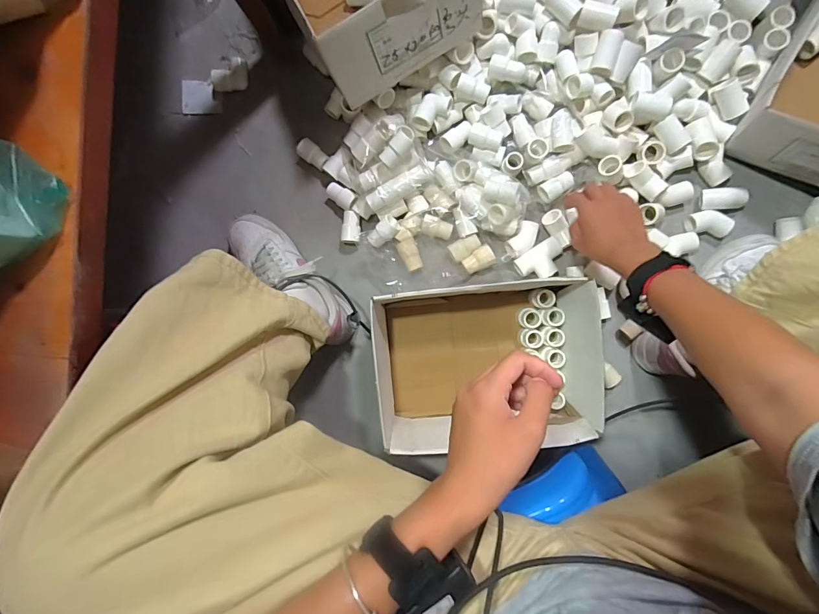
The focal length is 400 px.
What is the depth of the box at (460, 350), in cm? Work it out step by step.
Edges: (373, 363), (605, 363)
Real size ≈ 34.7 cm
Size in pixels = 605 - 373 = 232 px
Depth = focal length * real size / size in pixels = 400 * 34.7 / 232 = 59.8 cm
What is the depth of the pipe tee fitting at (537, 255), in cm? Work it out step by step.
Edges: (521, 275), (562, 248)
Real size ≈ 7.8 cm
Size in pixels = sqrt((562 - 521)^2 + (275 - 248)^2) = 49 px
Depth = focal length * real size / size in pixels = 400 * 7.8 / 49 = 63.7 cm
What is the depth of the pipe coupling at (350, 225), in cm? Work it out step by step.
Edges: (352, 210), (349, 244)
Real size ≈ 5.6 cm
Size in pixels = sqrt((352 - 349)^2 + (244 - 210)^2) = 34 px
Depth = focal length * real size / size in pixels = 400 * 5.6 / 34 = 65.9 cm
